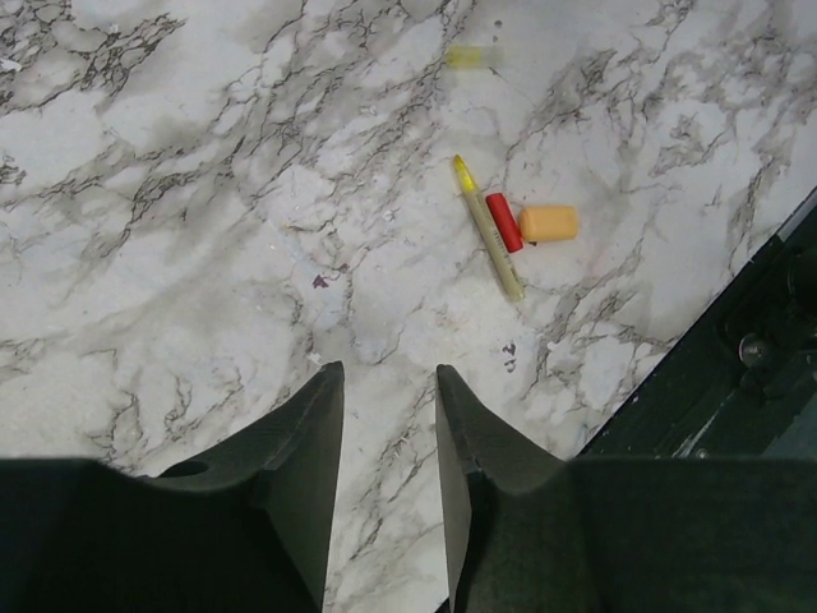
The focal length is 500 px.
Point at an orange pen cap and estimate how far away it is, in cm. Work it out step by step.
Position in the image: (549, 224)
Edge pixels: (547, 206), (549, 242)
Span in the image = √((549 - 547)² + (242 - 206)²) = 36 px
True span ≈ 2.4 cm
Distance = focal length × true span / span in the image = 500 × 2.4 / 36 = 33.3 cm
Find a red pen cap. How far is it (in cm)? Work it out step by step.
Position in the image: (504, 221)
Edge pixels: (492, 193), (518, 250)
Span in the image = √((518 - 492)² + (250 - 193)²) = 63 px
True span ≈ 4.2 cm
Distance = focal length × true span / span in the image = 500 × 4.2 / 63 = 33.3 cm
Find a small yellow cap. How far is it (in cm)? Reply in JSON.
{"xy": [469, 58], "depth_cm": 34.0}
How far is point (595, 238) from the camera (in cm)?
37.0
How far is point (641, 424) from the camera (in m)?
0.38
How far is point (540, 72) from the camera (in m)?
0.36
